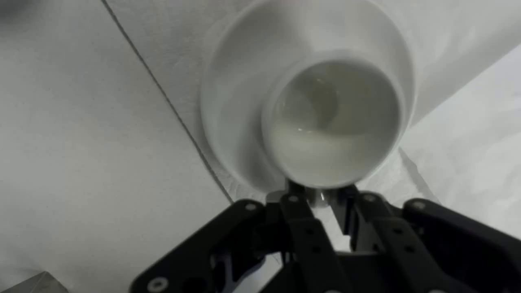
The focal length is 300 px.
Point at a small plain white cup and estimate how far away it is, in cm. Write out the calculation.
Pixel: (339, 104)
Opposite edges: (322, 188), (349, 50)
Span in the image = √((349 − 322)² + (188 − 50)²) = 141 px
Real span ≈ 7.2 cm
Depth = focal length × real span / span in the image = 300 × 7.2 / 141 = 15.3 cm
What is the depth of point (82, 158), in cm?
17.7
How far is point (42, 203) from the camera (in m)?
0.186
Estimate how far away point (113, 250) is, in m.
0.205
